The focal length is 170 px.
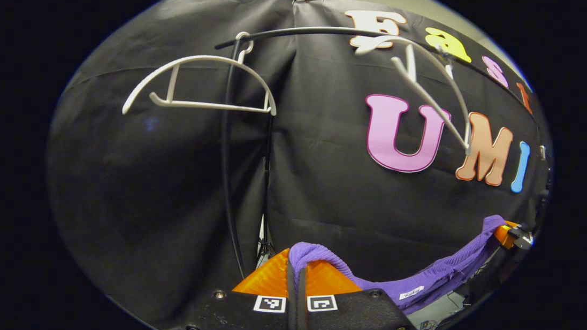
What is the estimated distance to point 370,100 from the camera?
0.516 m

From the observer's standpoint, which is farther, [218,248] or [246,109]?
[218,248]

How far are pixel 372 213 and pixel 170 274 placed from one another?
749 mm

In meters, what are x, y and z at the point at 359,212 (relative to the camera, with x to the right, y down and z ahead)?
(0.252, 0.201, 0.592)

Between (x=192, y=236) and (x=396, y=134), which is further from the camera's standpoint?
(x=396, y=134)

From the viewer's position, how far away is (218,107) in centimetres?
22.0

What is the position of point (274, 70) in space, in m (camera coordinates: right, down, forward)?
(-0.065, -0.369, 0.505)

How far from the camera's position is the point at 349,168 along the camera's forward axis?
1.929 feet

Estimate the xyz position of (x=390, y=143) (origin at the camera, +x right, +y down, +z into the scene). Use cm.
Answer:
(33.5, -9.0, 52.3)

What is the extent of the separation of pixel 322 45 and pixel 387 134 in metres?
0.480

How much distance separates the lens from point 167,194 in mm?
328

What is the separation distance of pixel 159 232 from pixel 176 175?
0.602 ft

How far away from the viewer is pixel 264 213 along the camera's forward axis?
0.746 metres

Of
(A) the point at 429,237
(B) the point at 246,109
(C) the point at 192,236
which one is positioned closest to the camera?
(B) the point at 246,109

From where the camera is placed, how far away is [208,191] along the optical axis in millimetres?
453

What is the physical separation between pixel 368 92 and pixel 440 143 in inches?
13.01

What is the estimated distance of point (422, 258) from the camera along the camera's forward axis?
49.6 cm

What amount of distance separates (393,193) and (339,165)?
23.6 cm

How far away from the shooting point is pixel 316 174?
635mm

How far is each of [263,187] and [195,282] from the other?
1.724 feet

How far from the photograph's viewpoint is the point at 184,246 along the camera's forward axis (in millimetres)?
379

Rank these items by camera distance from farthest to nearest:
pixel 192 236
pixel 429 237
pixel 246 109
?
pixel 429 237 → pixel 192 236 → pixel 246 109

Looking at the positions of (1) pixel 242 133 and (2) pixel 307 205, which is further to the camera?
(2) pixel 307 205
